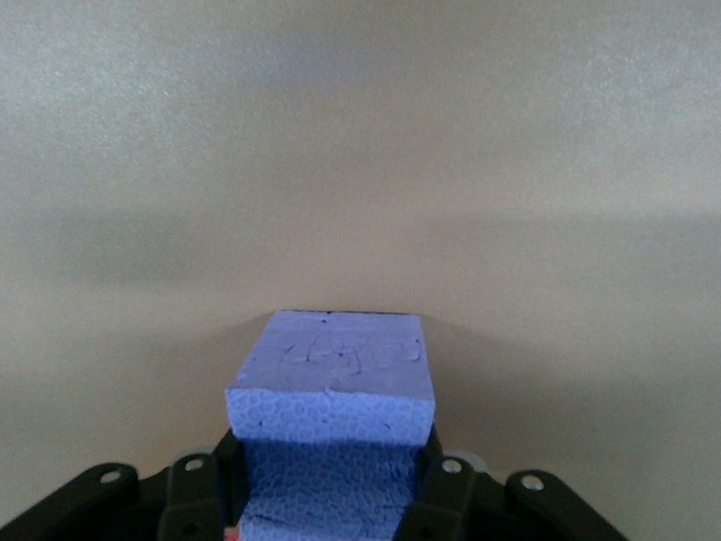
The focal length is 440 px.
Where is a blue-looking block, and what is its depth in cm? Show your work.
Position in the image: (331, 405)
Edge pixels: (231, 426), (432, 424)
Size in pixels = sqrt((432 - 231)^2 + (426 - 424)^2) = 201 px
Real size: about 5.6 cm
Depth = focal length * real size / size in pixels = 440 * 5.6 / 201 = 12.3 cm
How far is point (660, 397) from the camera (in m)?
0.182
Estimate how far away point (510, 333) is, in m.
0.178
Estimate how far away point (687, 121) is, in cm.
15.4
